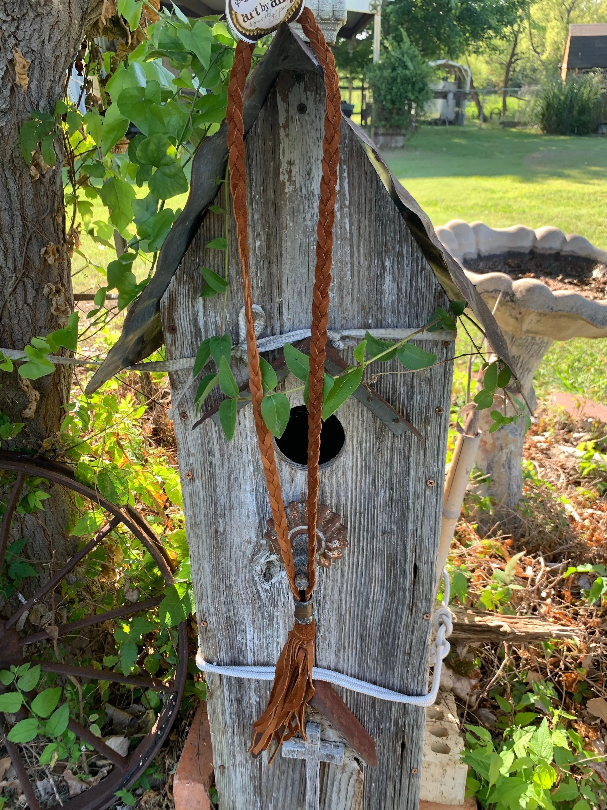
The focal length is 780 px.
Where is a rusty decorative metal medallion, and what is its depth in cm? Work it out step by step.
Pixel: (299, 535)
Edge pixels: (268, 528), (347, 540)
Apparent size = sqrt((347 - 268)^2 + (540 - 528)^2) = 80 px
True size ≈ 5.8 cm
Depth = focal length * true size / apparent size = 780 * 5.8 / 80 = 56.5 cm
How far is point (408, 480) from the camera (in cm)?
54.4
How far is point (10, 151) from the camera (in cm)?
61.0
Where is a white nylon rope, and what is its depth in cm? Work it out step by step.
Pixel: (289, 338)
Edge pixels: (129, 367), (454, 330)
Apparent size = sqrt((454 - 129)^2 + (367 - 330)^2) = 327 px
True size ≈ 20.9 cm
Depth = focal length * true size / apparent size = 780 * 20.9 / 327 = 49.9 cm
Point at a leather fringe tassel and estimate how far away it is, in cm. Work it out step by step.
Pixel: (287, 692)
Edge pixels: (269, 760), (312, 620)
Apparent size = sqrt((312 - 269)^2 + (760 - 620)^2) = 146 px
True size ≈ 10.2 cm
Depth = focal length * true size / apparent size = 780 * 10.2 / 146 = 54.5 cm
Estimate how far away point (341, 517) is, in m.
0.559
